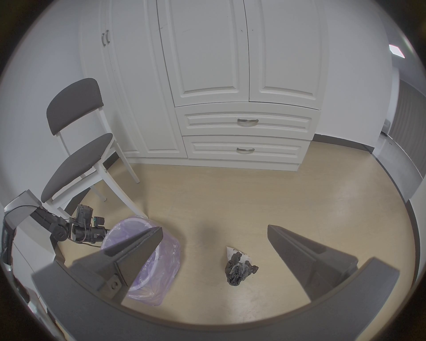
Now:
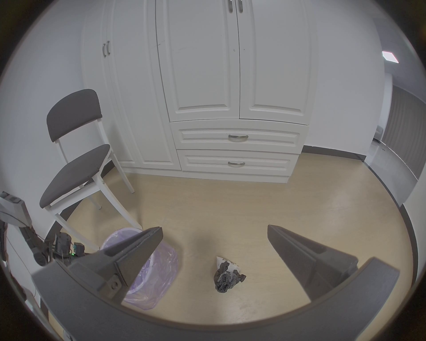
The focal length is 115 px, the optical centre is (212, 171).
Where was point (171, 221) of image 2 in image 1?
[178, 210]
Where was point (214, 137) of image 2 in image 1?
[222, 122]
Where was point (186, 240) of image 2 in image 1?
[194, 230]
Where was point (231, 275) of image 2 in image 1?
[243, 266]
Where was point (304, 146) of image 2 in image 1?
[315, 135]
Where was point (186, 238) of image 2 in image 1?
[194, 228]
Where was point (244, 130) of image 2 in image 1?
[254, 114]
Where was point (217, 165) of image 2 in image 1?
[225, 152]
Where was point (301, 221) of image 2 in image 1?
[312, 211]
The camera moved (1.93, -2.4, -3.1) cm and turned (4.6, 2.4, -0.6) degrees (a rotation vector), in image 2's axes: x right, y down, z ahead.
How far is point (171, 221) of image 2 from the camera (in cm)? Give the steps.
In image 1: (178, 210)
Lens distortion: too large to triangulate
Depth by eye ≈ 60.9 cm
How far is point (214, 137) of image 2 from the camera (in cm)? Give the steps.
In image 1: (222, 122)
Lens distortion: small
Without the rotation = (222, 122) rotated by (-4.6, -2.4, 0.6) degrees = (217, 133)
Parallax in y = 133 − 137 = -4 px, too small to triangulate
Depth by eye ≈ 64.9 cm
